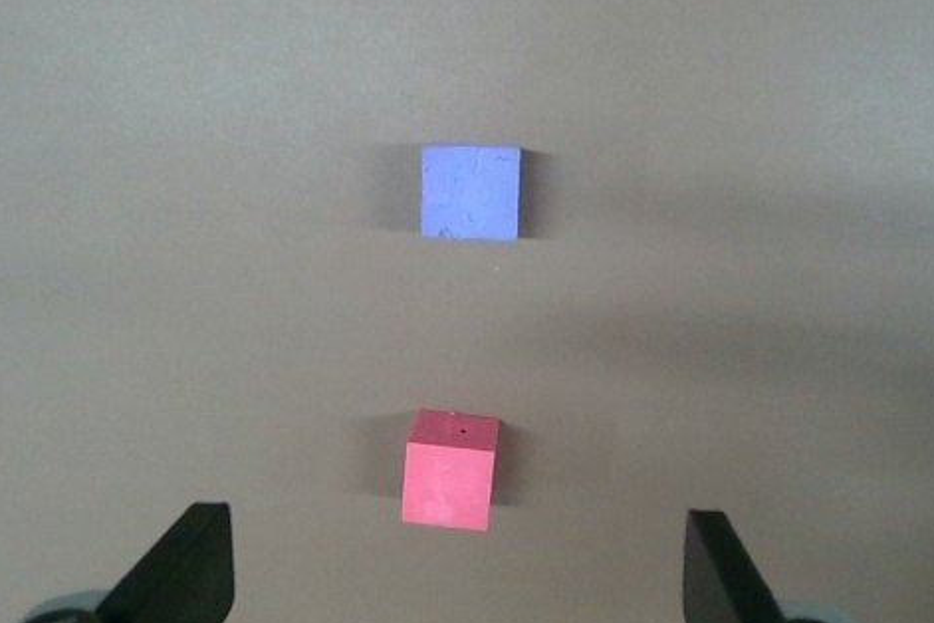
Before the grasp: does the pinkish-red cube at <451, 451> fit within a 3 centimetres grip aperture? No
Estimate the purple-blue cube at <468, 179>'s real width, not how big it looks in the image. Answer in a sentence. My estimate is 6.0 centimetres.
